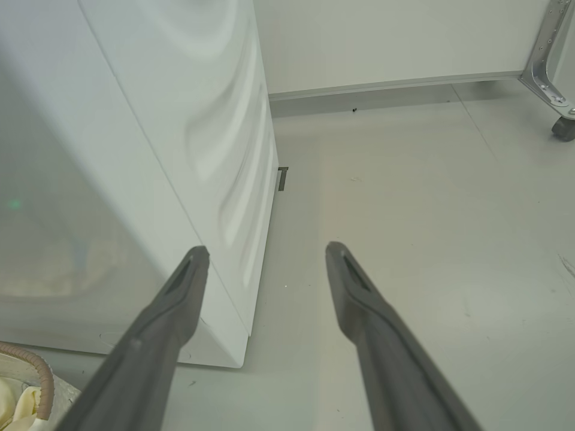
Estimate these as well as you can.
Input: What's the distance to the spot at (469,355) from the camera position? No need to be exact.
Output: 377 millimetres
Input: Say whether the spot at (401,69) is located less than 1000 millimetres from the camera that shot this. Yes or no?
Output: yes
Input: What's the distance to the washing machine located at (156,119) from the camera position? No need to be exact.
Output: 186 millimetres
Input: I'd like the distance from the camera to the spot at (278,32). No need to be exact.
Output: 627 millimetres
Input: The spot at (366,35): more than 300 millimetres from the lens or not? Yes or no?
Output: yes
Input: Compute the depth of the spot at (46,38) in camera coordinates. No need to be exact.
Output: 109 millimetres
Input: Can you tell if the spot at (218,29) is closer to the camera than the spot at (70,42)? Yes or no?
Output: no
